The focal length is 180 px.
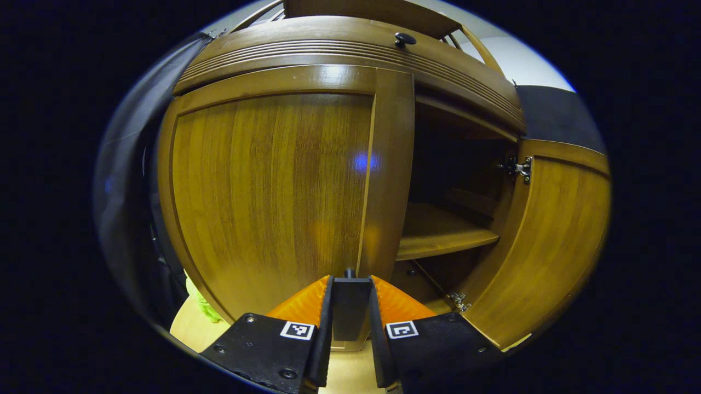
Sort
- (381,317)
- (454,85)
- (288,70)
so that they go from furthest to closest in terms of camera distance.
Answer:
(454,85), (288,70), (381,317)

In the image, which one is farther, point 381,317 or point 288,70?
point 288,70

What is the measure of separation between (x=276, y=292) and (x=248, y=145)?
18.5 centimetres

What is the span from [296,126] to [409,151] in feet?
0.305

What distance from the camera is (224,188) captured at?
12.8cm

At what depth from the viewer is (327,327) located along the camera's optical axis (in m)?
0.067

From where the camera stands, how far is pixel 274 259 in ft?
0.505

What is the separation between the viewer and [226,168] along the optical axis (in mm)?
123

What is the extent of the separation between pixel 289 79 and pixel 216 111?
7.3 centimetres

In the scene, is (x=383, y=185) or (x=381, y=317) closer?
(x=381, y=317)

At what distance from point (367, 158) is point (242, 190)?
11.0cm

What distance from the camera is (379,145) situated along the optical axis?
129 mm

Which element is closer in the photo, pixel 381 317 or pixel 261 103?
pixel 381 317

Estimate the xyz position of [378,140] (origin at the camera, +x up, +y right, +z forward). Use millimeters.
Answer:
(50, 22, 128)

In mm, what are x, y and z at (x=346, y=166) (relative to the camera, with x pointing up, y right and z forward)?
(27, -2, 134)

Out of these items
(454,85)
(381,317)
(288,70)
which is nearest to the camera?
(381,317)

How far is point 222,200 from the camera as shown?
5.17 inches

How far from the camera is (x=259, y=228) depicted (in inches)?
5.64

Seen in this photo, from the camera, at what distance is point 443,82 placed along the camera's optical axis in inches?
5.37

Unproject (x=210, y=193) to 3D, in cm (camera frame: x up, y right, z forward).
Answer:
(0.5, -13.2, 12.7)

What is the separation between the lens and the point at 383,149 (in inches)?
5.14

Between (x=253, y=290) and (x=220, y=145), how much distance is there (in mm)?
191

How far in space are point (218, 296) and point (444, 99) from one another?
0.440 m
